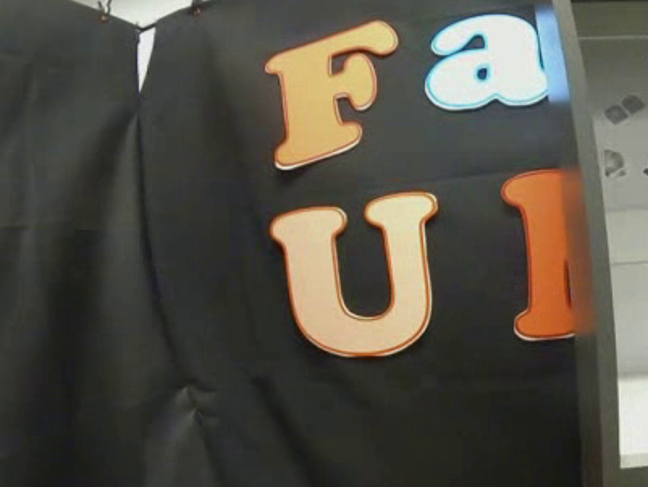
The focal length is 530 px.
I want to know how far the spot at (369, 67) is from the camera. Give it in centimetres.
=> Roughly 97.4 centimetres
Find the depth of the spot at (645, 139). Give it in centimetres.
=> Roughly 58.5 centimetres
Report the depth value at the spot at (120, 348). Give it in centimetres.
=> Roughly 93.6 centimetres
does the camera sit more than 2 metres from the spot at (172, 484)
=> No
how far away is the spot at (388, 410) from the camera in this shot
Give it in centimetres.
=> Roughly 87.9 centimetres
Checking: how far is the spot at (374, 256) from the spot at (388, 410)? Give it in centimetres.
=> Roughly 31.4 centimetres
